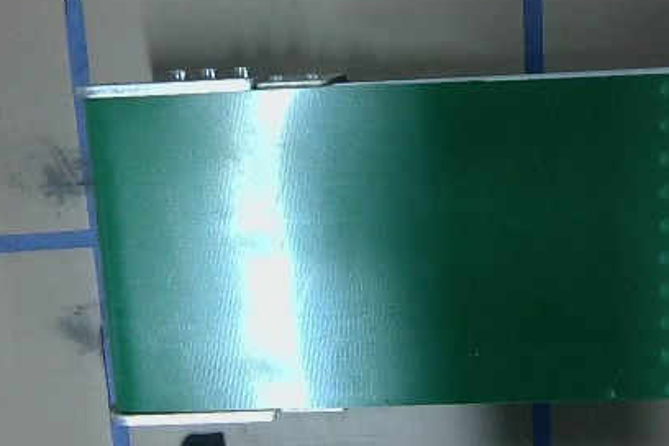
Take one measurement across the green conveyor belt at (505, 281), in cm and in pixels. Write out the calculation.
True size: about 14.7 cm
Endpoints: (499, 81), (510, 401)
Size in pixels = sqrt((510 - 499)^2 + (401 - 81)^2) = 320 px
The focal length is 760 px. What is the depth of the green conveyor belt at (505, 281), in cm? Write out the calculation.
Depth = focal length * true size / size in pixels = 760 * 14.7 / 320 = 34.9 cm
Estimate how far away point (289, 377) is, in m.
0.355
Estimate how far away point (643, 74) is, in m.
0.333
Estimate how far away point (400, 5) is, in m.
0.399
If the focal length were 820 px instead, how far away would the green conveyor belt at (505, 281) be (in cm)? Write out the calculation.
Depth = focal length * true size / size in pixels = 820 * 14.7 / 320 = 37.7 cm
